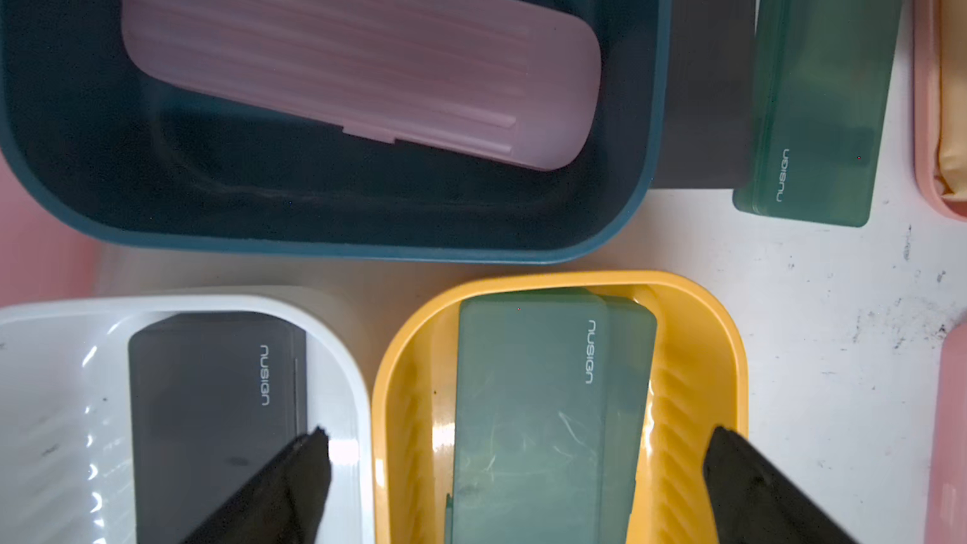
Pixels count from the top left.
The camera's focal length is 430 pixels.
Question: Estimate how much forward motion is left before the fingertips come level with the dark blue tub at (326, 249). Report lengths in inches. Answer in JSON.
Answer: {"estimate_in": 3.1}

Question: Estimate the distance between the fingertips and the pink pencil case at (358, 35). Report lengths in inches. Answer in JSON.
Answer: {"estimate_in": 7.1}

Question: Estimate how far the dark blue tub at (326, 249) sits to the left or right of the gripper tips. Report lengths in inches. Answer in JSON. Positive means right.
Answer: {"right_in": -2.9}

